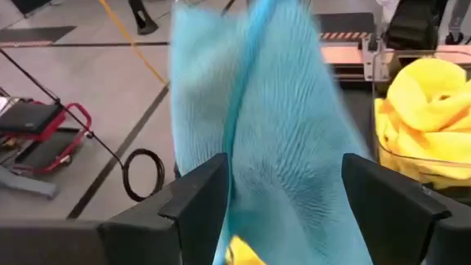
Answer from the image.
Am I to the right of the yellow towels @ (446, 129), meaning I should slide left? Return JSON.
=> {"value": false}
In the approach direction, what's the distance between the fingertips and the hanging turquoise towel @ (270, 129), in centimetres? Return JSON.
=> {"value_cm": 2.2}
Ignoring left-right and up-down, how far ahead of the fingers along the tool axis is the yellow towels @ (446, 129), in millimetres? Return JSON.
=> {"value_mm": 240}
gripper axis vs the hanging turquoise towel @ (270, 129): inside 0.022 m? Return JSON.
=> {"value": true}
